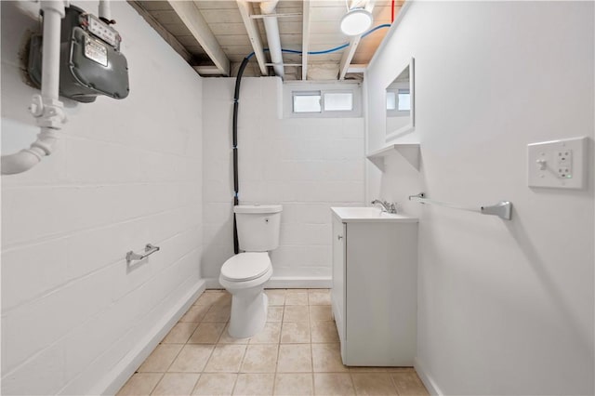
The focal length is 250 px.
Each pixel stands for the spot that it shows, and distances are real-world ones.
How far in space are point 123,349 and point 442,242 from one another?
1758 mm

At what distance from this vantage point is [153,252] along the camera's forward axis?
1573 mm

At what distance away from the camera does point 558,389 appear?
0.63m

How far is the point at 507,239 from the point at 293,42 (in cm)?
219

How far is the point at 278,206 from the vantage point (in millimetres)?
2338

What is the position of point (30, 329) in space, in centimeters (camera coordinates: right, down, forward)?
(-97, 48, 89)

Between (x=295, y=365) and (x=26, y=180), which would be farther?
(x=295, y=365)

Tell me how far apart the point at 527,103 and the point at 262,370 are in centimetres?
169

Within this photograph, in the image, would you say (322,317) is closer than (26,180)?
No

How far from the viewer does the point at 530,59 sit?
681mm

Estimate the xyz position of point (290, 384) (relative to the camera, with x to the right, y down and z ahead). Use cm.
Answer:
(-4, 101, 133)

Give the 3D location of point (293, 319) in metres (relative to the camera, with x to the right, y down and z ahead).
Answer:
(-0.03, 0.95, 1.93)

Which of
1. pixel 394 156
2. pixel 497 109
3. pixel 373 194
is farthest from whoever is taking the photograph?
pixel 373 194

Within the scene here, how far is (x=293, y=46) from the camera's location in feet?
7.41

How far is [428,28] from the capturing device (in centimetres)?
124

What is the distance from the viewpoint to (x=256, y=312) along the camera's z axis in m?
1.77

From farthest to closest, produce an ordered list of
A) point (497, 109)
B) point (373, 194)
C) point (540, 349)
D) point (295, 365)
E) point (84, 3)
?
point (373, 194) > point (295, 365) > point (84, 3) > point (497, 109) > point (540, 349)

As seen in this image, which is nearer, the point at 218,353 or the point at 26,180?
the point at 26,180

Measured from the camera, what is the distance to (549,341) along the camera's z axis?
0.65 meters

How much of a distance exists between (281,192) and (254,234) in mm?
494

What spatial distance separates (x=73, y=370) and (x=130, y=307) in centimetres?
37

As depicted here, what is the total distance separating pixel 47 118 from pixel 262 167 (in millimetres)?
1728

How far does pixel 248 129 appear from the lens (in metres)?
2.45
